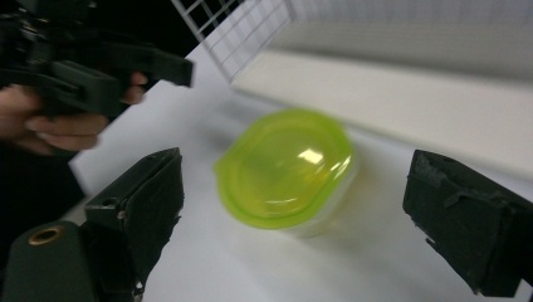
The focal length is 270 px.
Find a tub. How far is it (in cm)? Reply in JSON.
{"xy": [287, 165], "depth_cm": 20.6}
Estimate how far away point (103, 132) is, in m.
0.526
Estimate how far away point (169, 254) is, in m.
0.276
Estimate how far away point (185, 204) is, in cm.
31.0
